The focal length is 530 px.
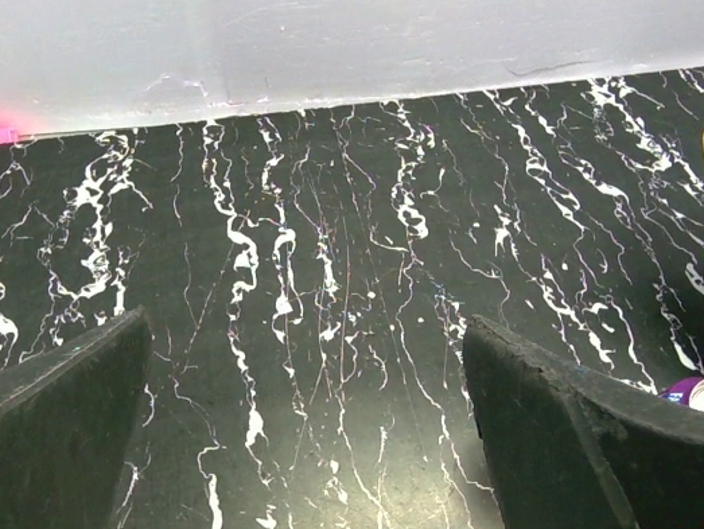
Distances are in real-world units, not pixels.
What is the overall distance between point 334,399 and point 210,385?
0.101m

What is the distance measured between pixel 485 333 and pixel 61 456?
0.098 metres

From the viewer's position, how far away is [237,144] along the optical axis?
0.570 meters

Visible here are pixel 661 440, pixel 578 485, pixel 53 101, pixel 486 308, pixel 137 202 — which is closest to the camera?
pixel 661 440

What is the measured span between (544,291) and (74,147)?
0.504m

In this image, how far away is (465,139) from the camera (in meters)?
0.600

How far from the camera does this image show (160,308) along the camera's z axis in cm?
45.4

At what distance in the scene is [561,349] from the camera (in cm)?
46.5

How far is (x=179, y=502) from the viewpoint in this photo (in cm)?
37.1

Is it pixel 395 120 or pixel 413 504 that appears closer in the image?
pixel 413 504

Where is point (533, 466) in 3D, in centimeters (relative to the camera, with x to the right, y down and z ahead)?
(3.6, 4.0, 10.6)

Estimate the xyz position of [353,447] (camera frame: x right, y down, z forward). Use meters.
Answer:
(0.001, 0.140, 0.405)

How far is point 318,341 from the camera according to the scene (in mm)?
450

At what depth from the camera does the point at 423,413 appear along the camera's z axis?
42.4 centimetres

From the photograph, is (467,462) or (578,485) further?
(467,462)

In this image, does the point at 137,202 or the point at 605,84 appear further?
the point at 605,84

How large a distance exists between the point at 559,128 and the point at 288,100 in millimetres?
312

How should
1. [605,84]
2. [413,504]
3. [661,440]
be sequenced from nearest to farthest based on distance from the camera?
[661,440]
[413,504]
[605,84]

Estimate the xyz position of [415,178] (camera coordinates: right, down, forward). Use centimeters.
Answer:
(6.6, -9.1, 56.2)

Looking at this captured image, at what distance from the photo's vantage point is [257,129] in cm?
58.5

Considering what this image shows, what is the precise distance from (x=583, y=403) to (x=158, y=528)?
0.362 meters

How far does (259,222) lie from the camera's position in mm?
514

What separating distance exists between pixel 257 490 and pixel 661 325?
37.5 cm
